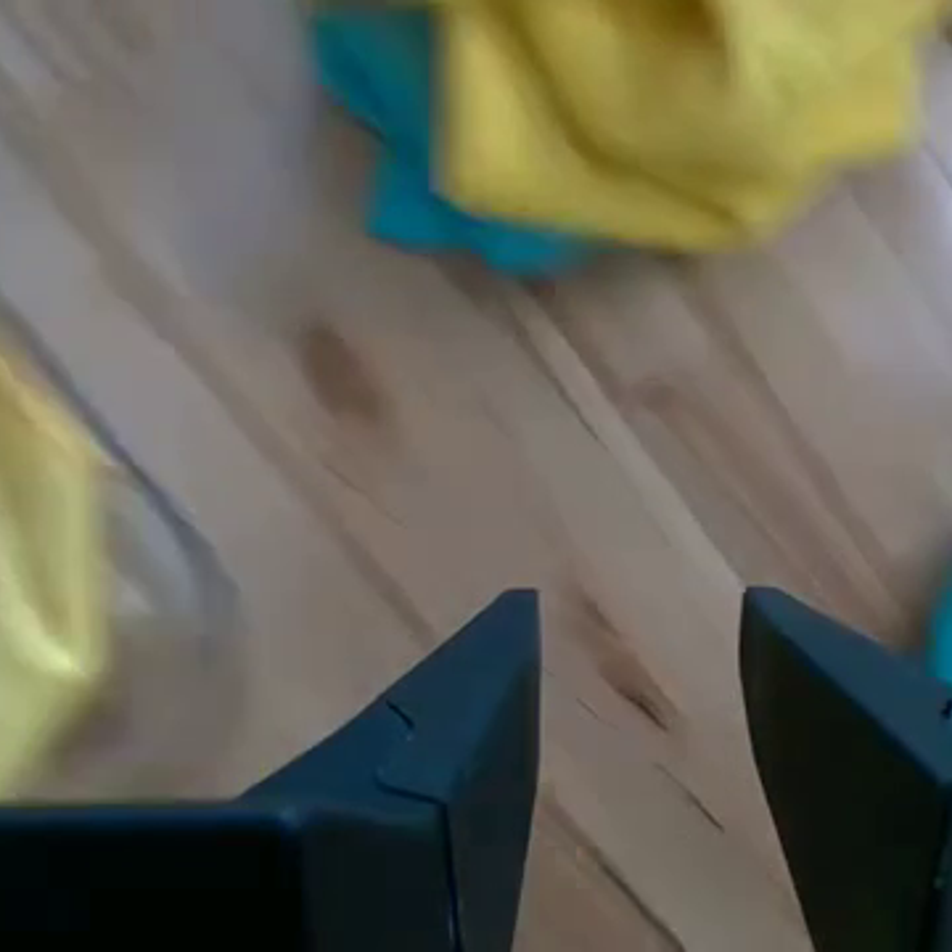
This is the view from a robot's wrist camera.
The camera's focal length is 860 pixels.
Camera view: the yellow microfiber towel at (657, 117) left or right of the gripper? right
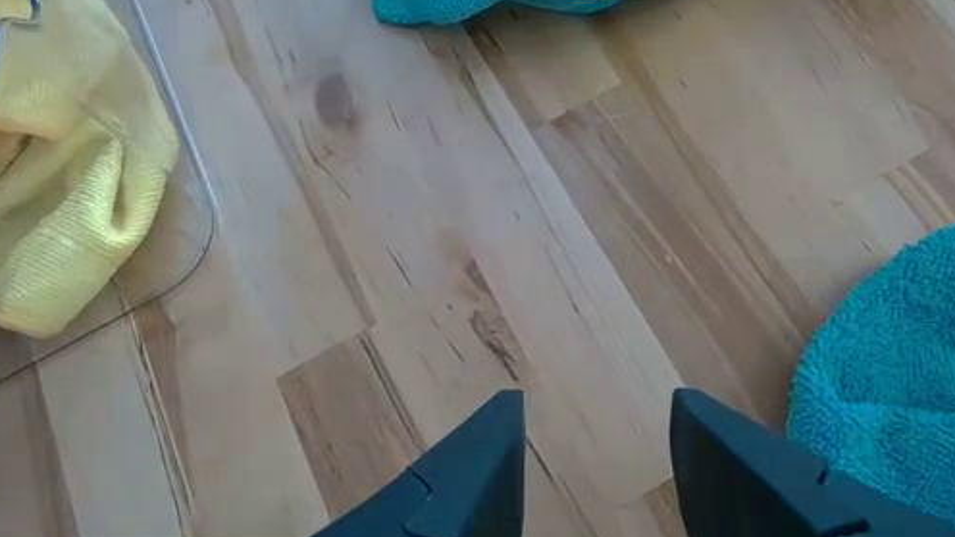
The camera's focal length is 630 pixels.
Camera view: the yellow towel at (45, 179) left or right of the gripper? left
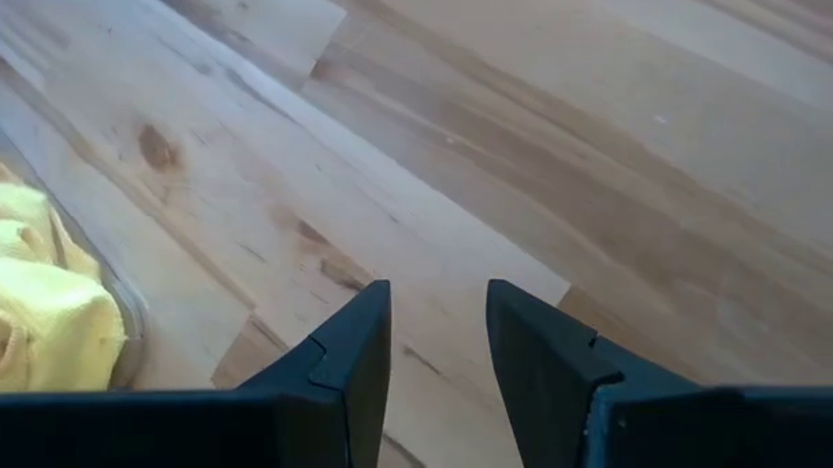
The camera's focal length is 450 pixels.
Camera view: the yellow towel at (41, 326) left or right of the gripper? left
